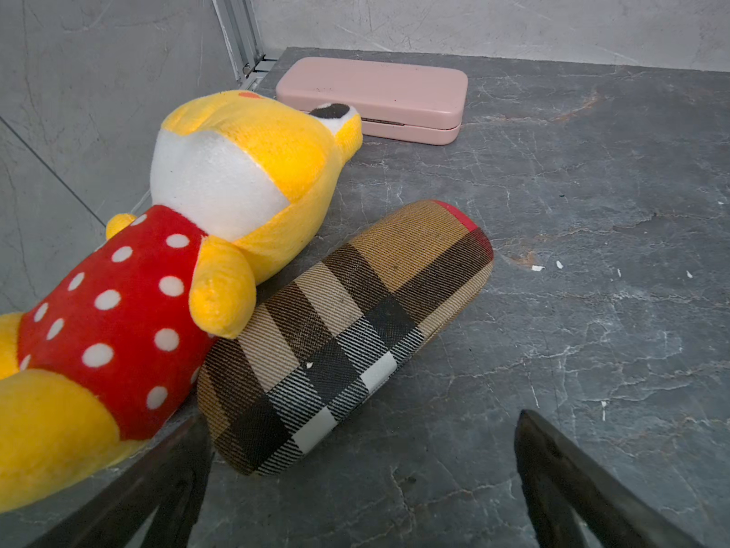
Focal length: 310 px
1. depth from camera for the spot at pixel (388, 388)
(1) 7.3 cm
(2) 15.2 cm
(2) 15.2 cm
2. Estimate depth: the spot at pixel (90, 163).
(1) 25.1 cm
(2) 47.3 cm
(1) 25.1 cm
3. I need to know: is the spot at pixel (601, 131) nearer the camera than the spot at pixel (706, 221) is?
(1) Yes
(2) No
(2) No
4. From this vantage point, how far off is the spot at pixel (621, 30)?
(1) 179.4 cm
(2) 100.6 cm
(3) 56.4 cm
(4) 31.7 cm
(4) 31.7 cm
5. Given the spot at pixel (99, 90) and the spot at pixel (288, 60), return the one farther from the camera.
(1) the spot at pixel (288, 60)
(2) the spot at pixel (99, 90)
(1) the spot at pixel (288, 60)
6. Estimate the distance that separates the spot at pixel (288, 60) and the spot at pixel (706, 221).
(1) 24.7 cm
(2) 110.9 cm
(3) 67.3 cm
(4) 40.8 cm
(4) 40.8 cm
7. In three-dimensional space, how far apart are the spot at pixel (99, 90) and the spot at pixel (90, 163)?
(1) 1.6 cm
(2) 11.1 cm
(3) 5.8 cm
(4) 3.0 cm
(3) 5.8 cm
